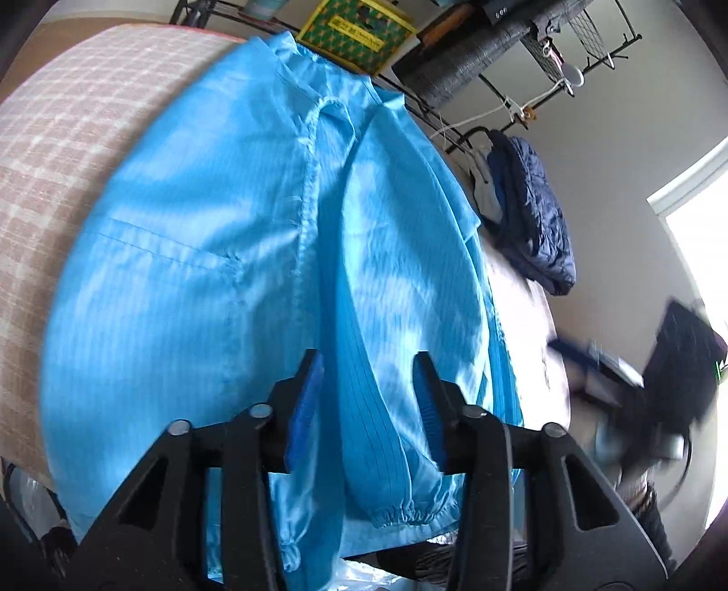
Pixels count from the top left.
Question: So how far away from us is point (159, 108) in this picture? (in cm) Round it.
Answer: 18 centimeters

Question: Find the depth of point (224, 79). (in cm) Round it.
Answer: 22 centimeters

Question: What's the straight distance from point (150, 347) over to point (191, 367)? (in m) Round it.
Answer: 0.03 meters

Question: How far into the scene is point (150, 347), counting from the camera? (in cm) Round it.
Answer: 12 centimeters

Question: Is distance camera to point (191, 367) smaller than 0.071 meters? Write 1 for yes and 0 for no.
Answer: 0

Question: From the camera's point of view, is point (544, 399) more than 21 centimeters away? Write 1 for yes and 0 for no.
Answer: 1

